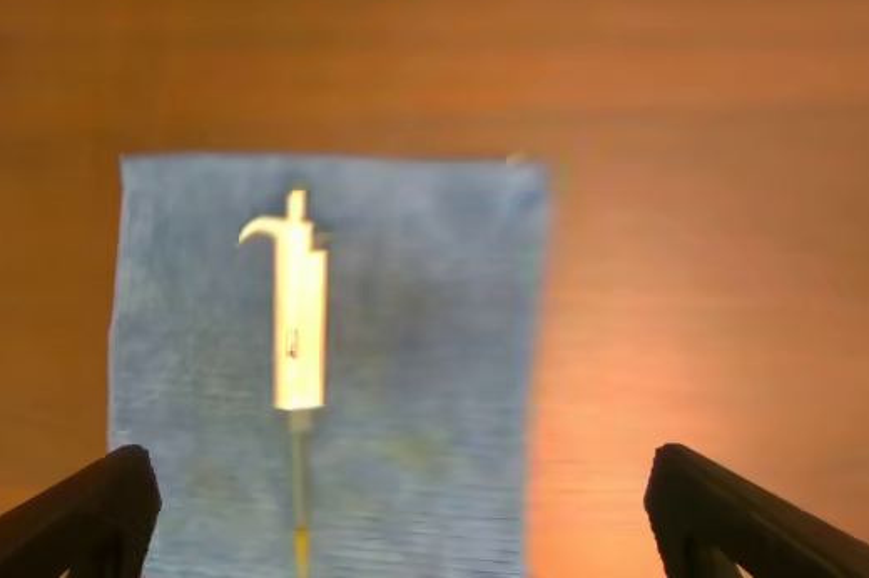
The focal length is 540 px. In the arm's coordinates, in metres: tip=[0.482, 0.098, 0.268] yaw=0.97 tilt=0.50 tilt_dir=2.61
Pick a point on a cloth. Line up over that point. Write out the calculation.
Cloth: at (433, 311)
Going straight down, the gripper lands at: (430, 344)
Offset right in the picture ≈ 0.002 m
Offset up in the picture ≈ 0.022 m
Picture right, in the arm's axes = (cos(yaw), sin(yaw)) = (cos(0.97), sin(0.97)) = (0.565, 0.825)
Picture up, in the arm's axes = (-sin(yaw), cos(yaw)) = (-0.825, 0.565)
Move = offset right × picture right + offset up × picture up = 0.002 × (0.565, 0.825) + 0.022 × (-0.825, 0.565) = (-0.017, 0.014) m
Target = tip + move = (0.482, 0.098) + (-0.017, 0.014) = (0.465, 0.112) m
Length of the move = √((-0.017)² + 0.014²) = 0.022 m
Lined up before the move (within 0.02 m)? 0.022 ≥ 0.02, so no
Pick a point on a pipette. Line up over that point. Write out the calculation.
Pipette: at (299, 319)
Going straight down, the gripper lands at: (430, 344)
Offset right in the picture ≈ -0.083 m
Offset up in the picture ≈ 0.016 m
Picture right, in the arm's axes = (cos(yaw), sin(yaw)) = (cos(0.97), sin(0.97)) = (0.565, 0.825)
Picture up, in the arm's axes = (-sin(yaw), cos(yaw)) = (-0.825, 0.565)
Move = offset right × picture right + offset up × picture up = -0.083 × (0.565, 0.825) + 0.016 × (-0.825, 0.565) = (-0.060, -0.059) m
Target = tip + move = (0.482, 0.098) + (-0.060, -0.059) = (0.422, 0.039) m
Length of the move = √((-0.060)² + (-0.059)²) = 0.084 m
Lined up before the move (within 0.02 m)? 0.084 ≥ 0.02, so no
